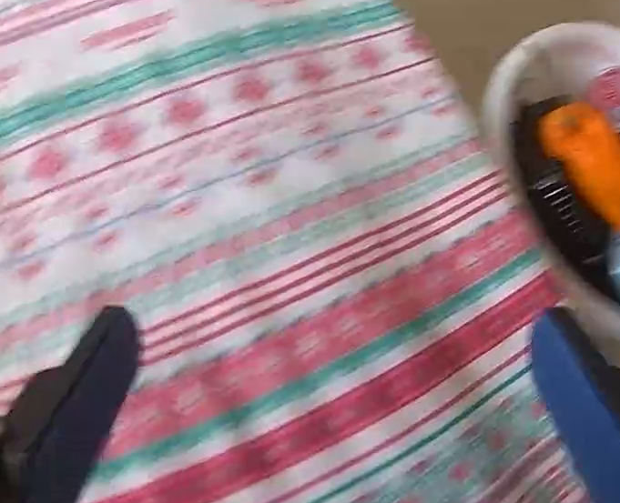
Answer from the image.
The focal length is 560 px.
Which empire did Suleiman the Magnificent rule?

The Ottoman Empire

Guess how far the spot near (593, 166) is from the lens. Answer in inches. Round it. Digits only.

10

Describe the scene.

A white cloth with red, pink and green striped patterns fills most of the view. At the right is a white container holding a bright orange object and a black one, among other things. Two dark gripper fingers, with some blue on them, reach in from the lower corners.

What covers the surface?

A striped, patterned cloth

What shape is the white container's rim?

Round

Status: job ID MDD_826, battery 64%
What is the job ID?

The job ID is MDD_826.

